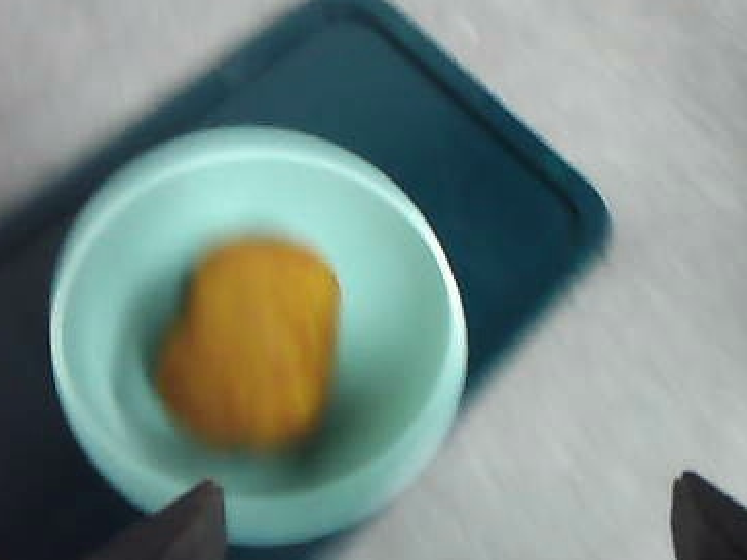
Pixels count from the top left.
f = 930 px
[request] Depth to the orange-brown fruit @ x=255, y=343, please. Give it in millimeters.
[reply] That's 296 mm.
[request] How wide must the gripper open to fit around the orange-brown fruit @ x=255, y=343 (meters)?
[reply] roughly 0.055 m
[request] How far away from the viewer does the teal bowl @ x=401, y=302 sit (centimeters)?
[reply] 31.7 cm or so.
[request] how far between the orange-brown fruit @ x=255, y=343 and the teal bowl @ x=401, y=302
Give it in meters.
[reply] Roughly 0.051 m in a straight line.
